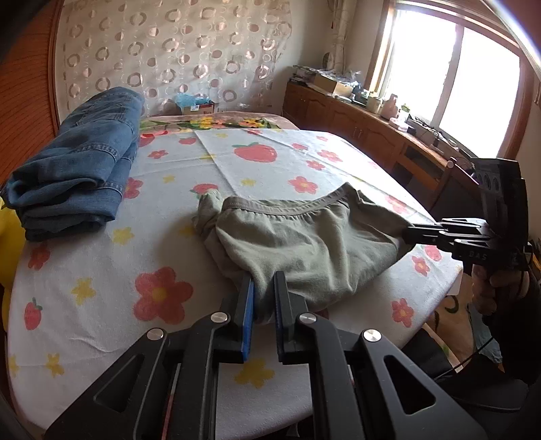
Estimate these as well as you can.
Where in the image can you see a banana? There isn't a banana in this view.
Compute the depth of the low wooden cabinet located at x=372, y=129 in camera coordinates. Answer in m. 1.288 meters
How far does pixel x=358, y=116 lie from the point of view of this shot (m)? 1.361 meters
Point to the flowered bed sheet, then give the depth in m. x=101, y=271, 0.148 meters
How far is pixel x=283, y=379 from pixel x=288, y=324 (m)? 0.085 meters
